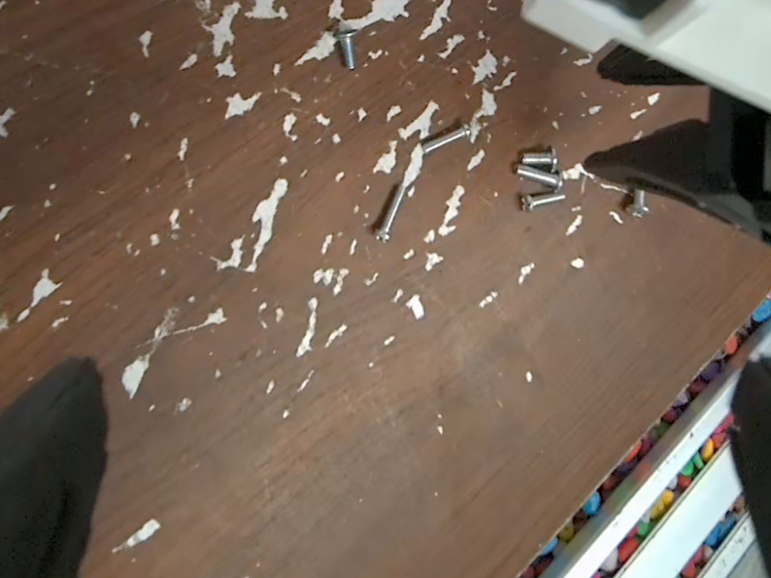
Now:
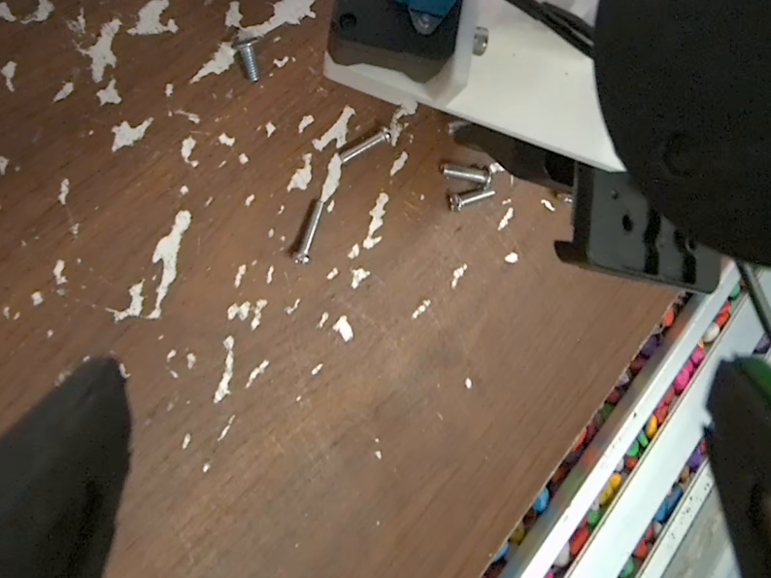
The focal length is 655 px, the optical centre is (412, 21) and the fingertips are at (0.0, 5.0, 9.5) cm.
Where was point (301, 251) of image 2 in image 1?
[382, 229]
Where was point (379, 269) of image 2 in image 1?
[451, 256]
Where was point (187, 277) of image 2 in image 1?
[281, 239]
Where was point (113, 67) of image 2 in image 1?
[231, 44]
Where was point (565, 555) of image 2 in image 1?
[613, 561]
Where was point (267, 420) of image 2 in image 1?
[342, 380]
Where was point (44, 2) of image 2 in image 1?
out of view
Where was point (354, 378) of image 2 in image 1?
[423, 354]
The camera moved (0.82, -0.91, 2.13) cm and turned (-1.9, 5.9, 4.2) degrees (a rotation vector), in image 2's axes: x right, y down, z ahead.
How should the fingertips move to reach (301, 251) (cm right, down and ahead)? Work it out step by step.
In image 1: (382, 229)
Lens distortion: small
With the camera's turn undone = (382, 229) rotated by (1.9, -5.9, -4.2) degrees = (329, 211)
Disparity in y = 211 - 251 = -40 px
Pixels from centre = 211 - 21 = 190 px
Depth = (focal length * move down - pixels from centre * move ahead) / disparity = (655 * (-0.91) - 190 * 2.13) / (-40) = (-596.05 - 404.7) / (-40) = -1000.75 / (-40) = 25.0 cm
Right of the camera ≈ -4.2 cm
Down from the camera ≈ 8.2 cm
From the fingertips = (right, down, depth) - fingertips = (-4.2, 8.2, 25.0) - (0.0, 5.0, 9.5) = (-4.2, 3.2, 15.5) cm
Would closing now pinch that exact spot? no
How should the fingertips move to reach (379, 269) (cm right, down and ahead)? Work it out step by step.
In image 1: (451, 256)
Lens distortion: small
With the camera's turn undone = (451, 256) rotated by (1.9, -5.9, -4.2) degrees = (400, 230)
Disparity in y = 230 - 269 = -39 px
Pixels from centre = 230 - 21 = 209 px
Depth = (focal length * move down - pixels from centre * move ahead) / disparity = (655 * (-0.91) - 209 * 2.13) / (-39) = (-596.05 - 445.17) / (-39) = -1041.22 / (-39) = 26.7 cm
Right of the camera ≈ -1.3 cm
Down from the camera ≈ 9.5 cm
From the fingertips = (right, down, depth) - fingertips = (-1.3, 9.5, 26.7) - (0.0, 5.0, 9.5) = (-1.3, 4.5, 17.2) cm
Would closing now pinch that exact spot? no
